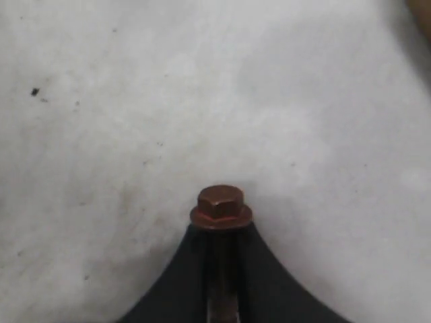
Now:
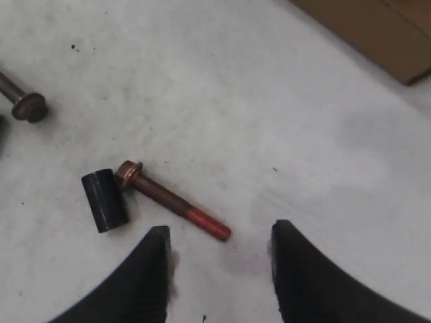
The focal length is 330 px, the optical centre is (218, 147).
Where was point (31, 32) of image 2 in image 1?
out of view
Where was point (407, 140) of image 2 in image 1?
out of view
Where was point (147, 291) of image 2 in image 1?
on the gripper
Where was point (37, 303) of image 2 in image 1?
out of view
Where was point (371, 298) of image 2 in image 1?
on the gripper
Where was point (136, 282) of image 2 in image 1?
on the gripper
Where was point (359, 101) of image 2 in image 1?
out of view
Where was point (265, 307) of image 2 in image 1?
out of view
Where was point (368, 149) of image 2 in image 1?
out of view
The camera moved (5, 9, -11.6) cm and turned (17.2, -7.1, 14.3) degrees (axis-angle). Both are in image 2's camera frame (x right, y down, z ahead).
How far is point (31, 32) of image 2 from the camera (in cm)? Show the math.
Same point in image 1: out of view, so can't triangulate
Depth by eye ≈ 22.8 cm
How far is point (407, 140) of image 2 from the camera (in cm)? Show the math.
Same point in image 1: out of view, so can't triangulate
Depth by eye ≈ 20.2 cm
